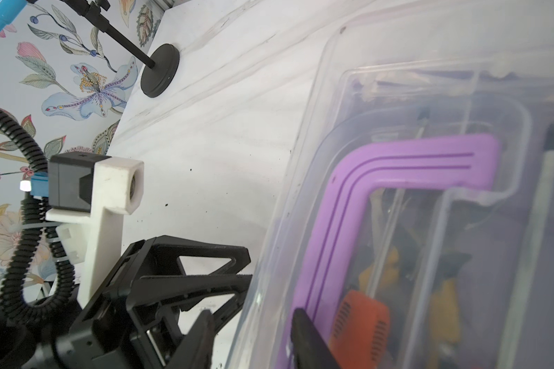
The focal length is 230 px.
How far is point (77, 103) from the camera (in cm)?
55.2
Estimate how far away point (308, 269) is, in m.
0.098
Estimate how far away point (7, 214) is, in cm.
50.8
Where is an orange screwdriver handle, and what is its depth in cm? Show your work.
Position in the image: (358, 340)
Opposite edges: (332, 331), (383, 354)
Size in pixels = √((383 − 332)² + (354 − 331)²) = 56 px
Physical size ≈ 2.0 cm
Distance = focal length × physical size ÷ size in pixels = 230 × 2.0 ÷ 56 = 8.2 cm
